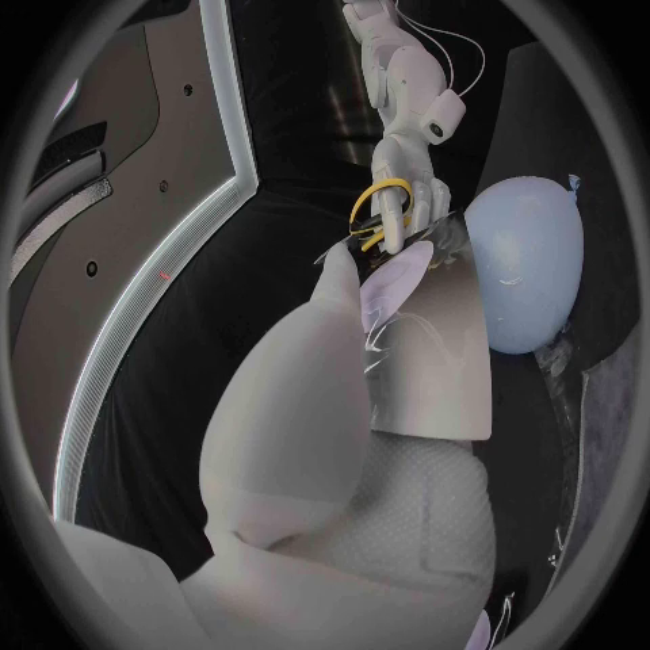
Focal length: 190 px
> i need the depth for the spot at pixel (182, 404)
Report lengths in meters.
Approx. 0.670 meters.
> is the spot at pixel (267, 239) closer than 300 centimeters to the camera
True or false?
True.
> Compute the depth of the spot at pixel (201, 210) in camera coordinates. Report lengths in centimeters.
Approx. 111.0 centimeters.
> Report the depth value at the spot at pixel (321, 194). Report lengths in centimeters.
Approx. 127.6 centimeters.
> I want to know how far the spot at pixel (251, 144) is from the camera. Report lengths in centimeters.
Approx. 121.4 centimeters.
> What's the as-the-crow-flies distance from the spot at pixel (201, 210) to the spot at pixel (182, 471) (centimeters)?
Approx. 138.9 centimeters.
